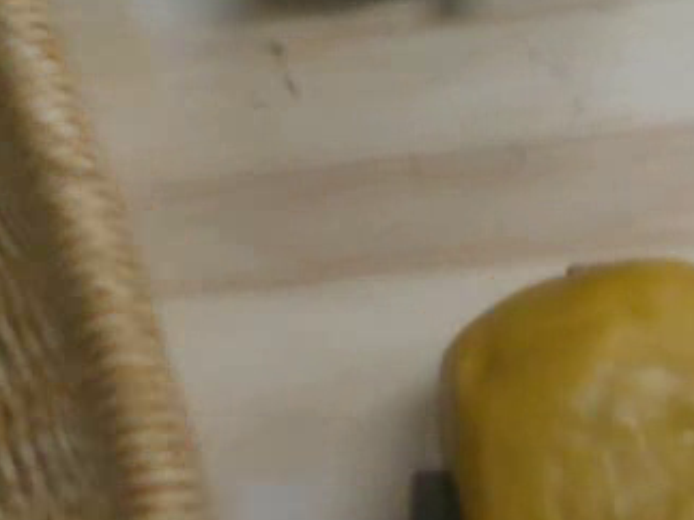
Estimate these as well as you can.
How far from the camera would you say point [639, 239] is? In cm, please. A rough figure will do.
Roughly 23 centimetres from the viewpoint.

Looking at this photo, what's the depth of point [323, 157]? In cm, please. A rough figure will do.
It's 24 centimetres away.

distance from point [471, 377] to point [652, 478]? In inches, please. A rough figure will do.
Estimated: 1 inch.

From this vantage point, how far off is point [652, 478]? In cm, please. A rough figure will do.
16 centimetres, roughly.

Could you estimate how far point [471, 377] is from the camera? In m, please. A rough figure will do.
Roughly 0.18 metres from the viewpoint.

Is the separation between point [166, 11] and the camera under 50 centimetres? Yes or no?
Yes

